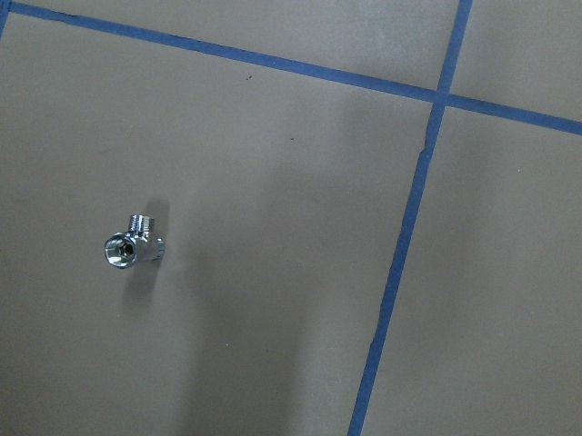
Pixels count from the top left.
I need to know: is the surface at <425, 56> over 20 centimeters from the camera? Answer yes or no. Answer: Yes.
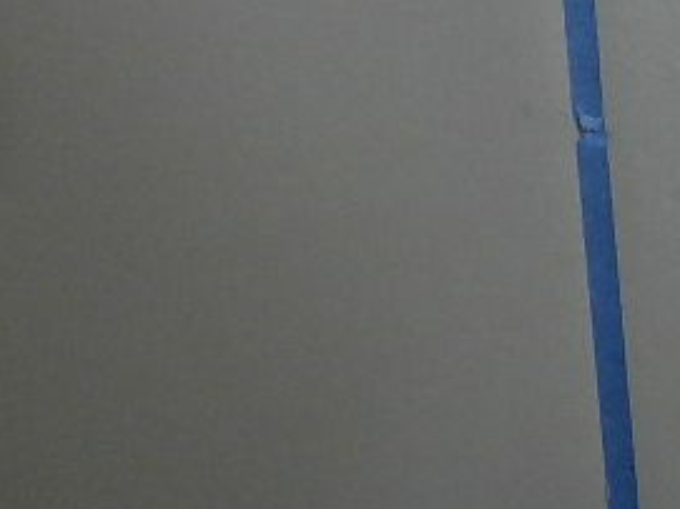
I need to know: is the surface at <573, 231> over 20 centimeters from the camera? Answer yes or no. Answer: Yes.
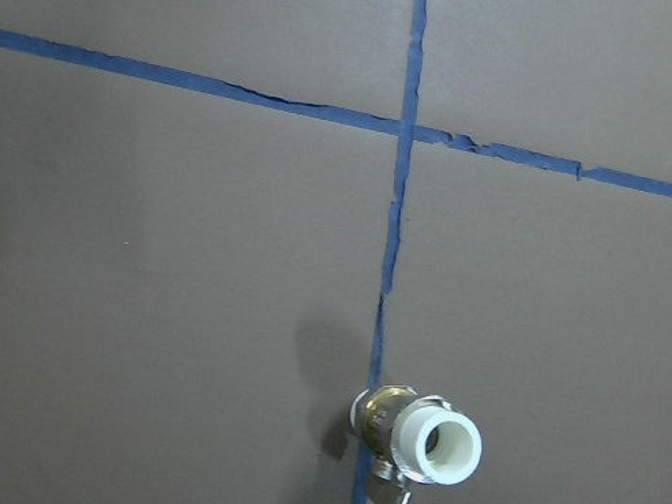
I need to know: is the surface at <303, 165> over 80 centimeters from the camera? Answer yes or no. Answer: No.
